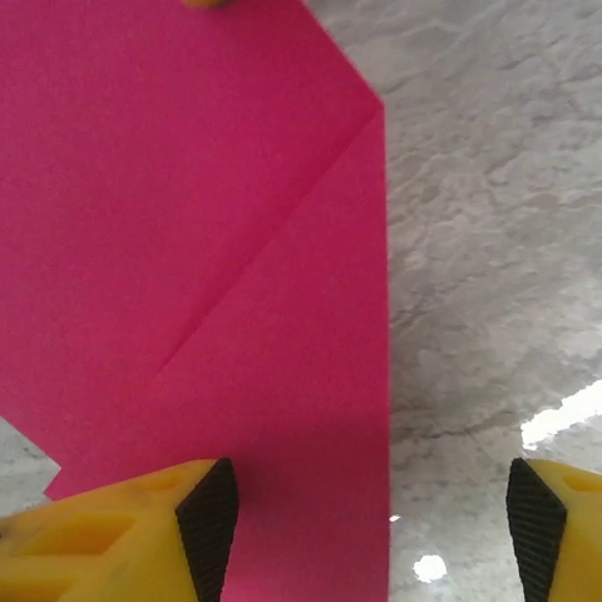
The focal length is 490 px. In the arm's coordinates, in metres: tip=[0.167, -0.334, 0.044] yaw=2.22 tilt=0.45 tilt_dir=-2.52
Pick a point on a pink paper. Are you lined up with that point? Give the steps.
Pink paper: pixel (173, 222)
Spot straight below the gripper: (370, 451)
Offset right in the image ≈ -0.043 m
Offset up in the image ≈ 0.053 m
Image right, in the arm's axes = (cos(yaw), sin(yaw)) = (cos(2.22), sin(2.22)) = (-0.605, 0.797)
Image up, in the arm's axes = (-sin(yaw), cos(yaw)) = (-0.797, -0.605)
Move = offset right × image right + offset up × image up = -0.043 × (-0.605, 0.797) + 0.053 × (-0.797, -0.605) = (-0.016, -0.066) m
Target = tip + move = (0.167, -0.334) + (-0.016, -0.066) = (0.151, -0.400) m
Length of the move = √((-0.016)² + (-0.066)²) = 0.068 m
Lined up (within 0.02 m)? 0.068 ≥ 0.02, so no
